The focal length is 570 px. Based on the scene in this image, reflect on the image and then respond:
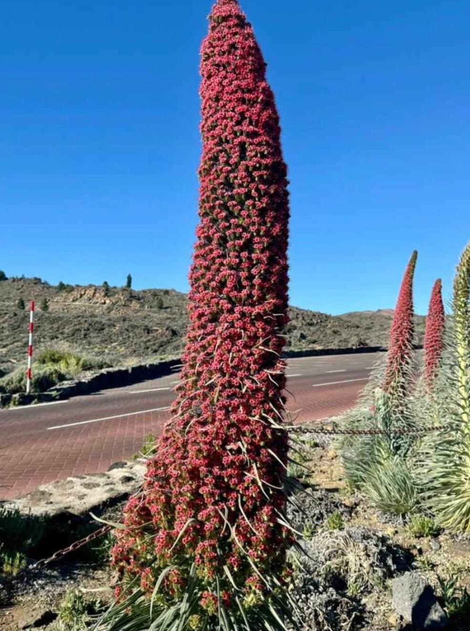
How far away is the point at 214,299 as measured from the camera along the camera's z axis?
2357 millimetres

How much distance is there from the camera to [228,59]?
8.27 feet

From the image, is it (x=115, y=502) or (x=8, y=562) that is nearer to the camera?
(x=8, y=562)

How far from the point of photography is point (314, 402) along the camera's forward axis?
13742mm

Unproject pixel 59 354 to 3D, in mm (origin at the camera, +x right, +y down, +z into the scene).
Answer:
(-6006, 1334, 19525)

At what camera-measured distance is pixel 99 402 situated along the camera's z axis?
45.2 feet

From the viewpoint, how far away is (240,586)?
230 centimetres

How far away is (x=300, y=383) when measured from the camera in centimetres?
1745

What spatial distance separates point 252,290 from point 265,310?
10 cm

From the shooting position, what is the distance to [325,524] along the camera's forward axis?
5407 millimetres

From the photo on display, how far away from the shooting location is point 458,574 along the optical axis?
4.60 m

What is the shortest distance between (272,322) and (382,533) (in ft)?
12.2

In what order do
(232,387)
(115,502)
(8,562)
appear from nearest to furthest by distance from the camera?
(232,387) < (8,562) < (115,502)

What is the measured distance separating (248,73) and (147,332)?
29945 mm

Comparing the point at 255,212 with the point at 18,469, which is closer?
the point at 255,212

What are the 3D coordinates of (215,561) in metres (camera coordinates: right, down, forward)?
(-0.08, 0.95, 2.21)

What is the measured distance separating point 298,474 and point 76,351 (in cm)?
1821

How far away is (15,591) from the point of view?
3.93 metres

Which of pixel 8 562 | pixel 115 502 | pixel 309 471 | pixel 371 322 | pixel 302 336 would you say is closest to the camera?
pixel 8 562

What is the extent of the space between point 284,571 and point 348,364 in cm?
2205

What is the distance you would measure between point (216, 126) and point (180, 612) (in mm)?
1972

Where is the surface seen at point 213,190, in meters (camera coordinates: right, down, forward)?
(-0.09, -0.53, 2.42)

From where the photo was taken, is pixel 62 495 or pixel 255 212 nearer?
pixel 255 212
